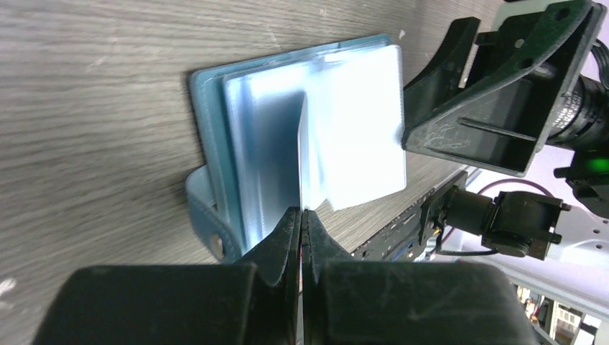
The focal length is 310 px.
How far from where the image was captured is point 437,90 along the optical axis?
0.23m

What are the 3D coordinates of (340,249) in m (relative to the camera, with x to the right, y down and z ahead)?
(0.010, 0.022, 0.090)

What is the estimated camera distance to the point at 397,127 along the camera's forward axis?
17.5 cm

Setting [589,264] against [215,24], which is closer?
[215,24]

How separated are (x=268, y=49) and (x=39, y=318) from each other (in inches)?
5.55

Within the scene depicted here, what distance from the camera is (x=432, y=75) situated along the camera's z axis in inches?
8.92

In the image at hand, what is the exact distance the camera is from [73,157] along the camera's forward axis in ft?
0.33

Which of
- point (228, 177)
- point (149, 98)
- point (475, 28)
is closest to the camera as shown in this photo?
point (149, 98)

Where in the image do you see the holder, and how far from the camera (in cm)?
(207, 144), 13.4 cm

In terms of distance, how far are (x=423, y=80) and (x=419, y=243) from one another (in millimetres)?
288

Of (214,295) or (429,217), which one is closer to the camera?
(214,295)

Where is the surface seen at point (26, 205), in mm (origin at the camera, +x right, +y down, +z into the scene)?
(-86, 10, 96)

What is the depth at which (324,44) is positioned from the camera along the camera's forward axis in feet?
0.59

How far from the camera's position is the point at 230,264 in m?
0.04

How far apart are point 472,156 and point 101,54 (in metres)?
0.19

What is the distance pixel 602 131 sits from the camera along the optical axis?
232 millimetres

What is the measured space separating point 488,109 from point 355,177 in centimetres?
8.9

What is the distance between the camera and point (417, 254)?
459 mm
